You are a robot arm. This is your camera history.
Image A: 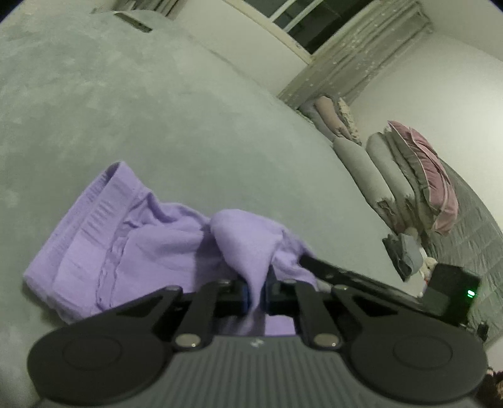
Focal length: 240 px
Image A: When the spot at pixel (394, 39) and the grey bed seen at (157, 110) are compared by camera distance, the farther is the spot at pixel (394, 39).
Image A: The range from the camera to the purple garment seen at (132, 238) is thirteen centimetres.
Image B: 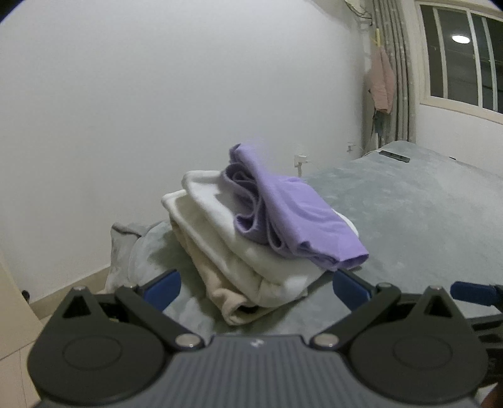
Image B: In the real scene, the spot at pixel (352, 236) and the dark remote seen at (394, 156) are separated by one hundred five centimetres, point to point.
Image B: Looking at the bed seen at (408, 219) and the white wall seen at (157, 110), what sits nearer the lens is the bed.
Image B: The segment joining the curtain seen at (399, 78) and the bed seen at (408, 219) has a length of two hundred thirty-one centimetres.
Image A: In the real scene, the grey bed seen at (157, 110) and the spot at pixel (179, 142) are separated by seven centimetres, point to point.
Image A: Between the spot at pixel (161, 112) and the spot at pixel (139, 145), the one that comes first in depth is the spot at pixel (139, 145).
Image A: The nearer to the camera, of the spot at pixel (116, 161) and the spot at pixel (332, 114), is the spot at pixel (116, 161).
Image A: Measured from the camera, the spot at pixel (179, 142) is twenty-six centimetres away.
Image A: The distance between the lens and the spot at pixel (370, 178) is one hundred thirteen centimetres.
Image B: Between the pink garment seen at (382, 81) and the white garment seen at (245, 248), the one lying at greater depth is the pink garment.
